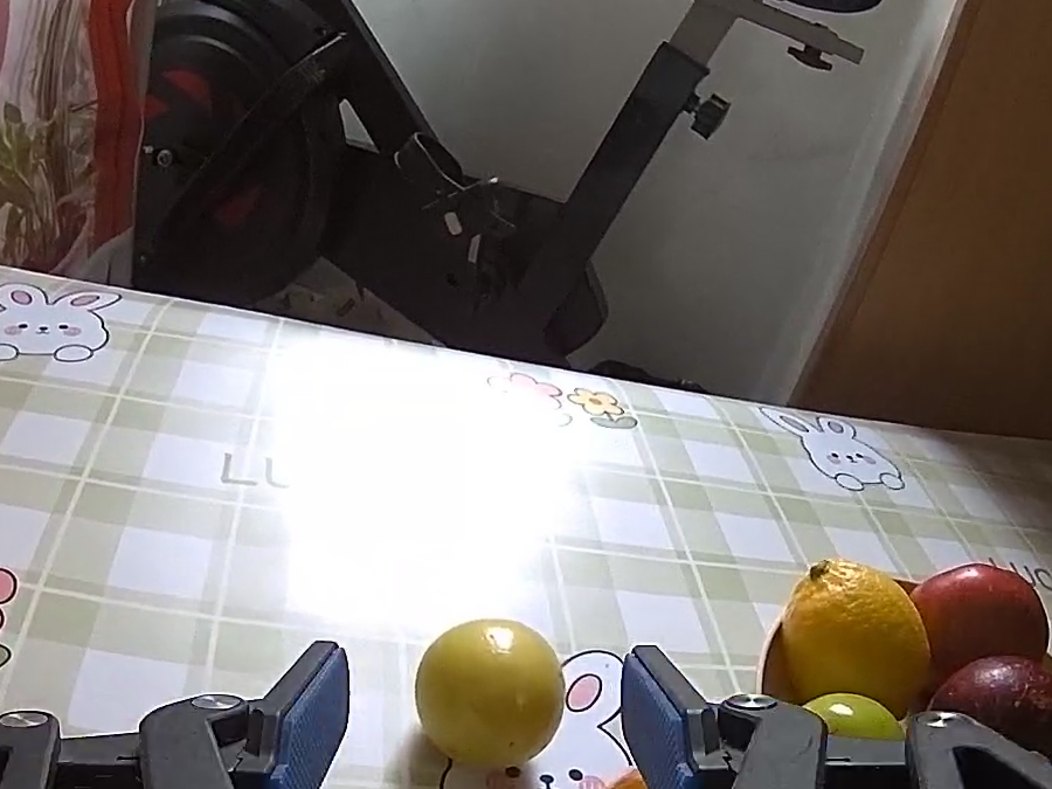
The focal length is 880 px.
est. distance the green fruit located at 864,714 to the round yellow fruit located at 488,687: 12 centimetres
the round yellow fruit located at 488,687 measured width: 4 centimetres
